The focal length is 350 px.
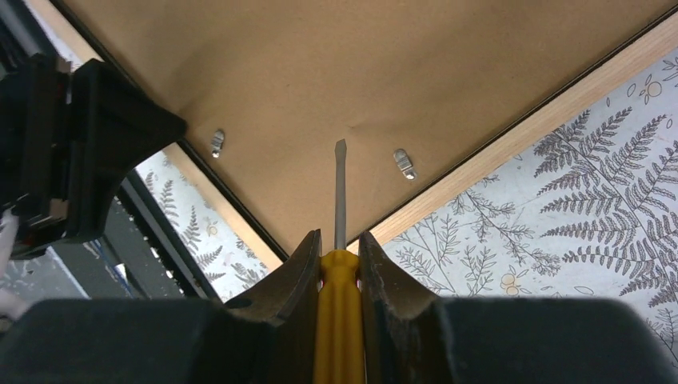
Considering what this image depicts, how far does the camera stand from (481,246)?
0.812ft

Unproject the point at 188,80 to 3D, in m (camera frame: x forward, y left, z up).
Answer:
(0.252, 0.113, 0.085)

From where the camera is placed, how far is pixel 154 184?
304mm

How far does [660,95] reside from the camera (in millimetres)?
192

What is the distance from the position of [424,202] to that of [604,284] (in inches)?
5.36

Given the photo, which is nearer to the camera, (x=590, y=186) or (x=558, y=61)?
(x=558, y=61)

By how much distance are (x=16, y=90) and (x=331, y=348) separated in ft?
0.645

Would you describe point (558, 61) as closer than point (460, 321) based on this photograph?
No

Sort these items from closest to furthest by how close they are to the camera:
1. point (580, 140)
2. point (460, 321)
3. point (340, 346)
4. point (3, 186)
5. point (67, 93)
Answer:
point (460, 321) < point (340, 346) < point (3, 186) < point (67, 93) < point (580, 140)

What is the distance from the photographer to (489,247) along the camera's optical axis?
246 mm

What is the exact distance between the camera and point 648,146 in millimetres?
202

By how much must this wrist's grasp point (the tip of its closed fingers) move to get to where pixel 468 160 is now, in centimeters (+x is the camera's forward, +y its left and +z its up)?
(6.6, -8.0, 4.0)

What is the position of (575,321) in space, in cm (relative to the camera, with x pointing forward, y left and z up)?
(3.2, -2.1, -1.2)

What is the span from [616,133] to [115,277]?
44.1cm

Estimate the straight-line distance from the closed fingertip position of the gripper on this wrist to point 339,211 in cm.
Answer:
1.7

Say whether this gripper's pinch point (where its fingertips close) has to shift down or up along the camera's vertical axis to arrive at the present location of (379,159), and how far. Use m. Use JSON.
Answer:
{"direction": "up", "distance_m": 0.043}

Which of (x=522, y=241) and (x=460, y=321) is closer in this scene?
(x=460, y=321)

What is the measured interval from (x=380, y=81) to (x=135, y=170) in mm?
232

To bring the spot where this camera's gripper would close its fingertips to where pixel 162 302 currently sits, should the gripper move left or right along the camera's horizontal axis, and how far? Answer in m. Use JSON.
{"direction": "left", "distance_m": 0.017}

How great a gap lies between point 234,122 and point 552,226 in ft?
0.764

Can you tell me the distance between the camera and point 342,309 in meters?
0.106

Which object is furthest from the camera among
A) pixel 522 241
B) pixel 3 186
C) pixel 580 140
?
pixel 522 241

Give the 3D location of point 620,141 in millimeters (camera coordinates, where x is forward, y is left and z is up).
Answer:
(204, -166, 33)

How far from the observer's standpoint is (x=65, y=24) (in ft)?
0.859

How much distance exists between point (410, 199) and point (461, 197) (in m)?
0.036

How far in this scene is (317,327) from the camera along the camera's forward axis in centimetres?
10.1

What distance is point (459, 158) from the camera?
0.732 feet
